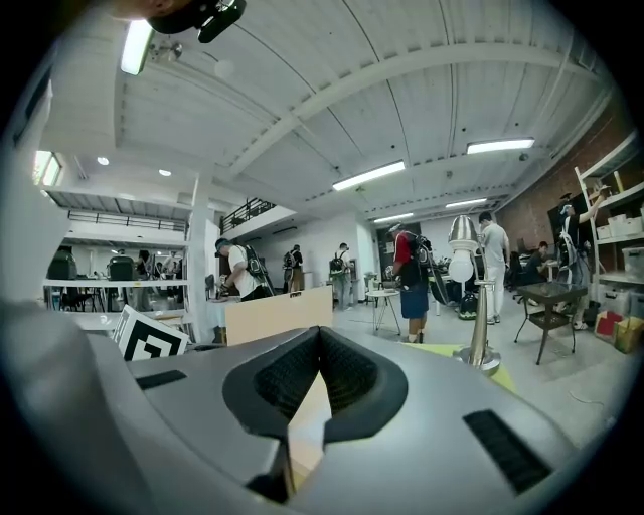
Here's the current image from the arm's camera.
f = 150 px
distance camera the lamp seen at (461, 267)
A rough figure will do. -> Roughly 23 centimeters.
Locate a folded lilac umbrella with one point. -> Not in the image.
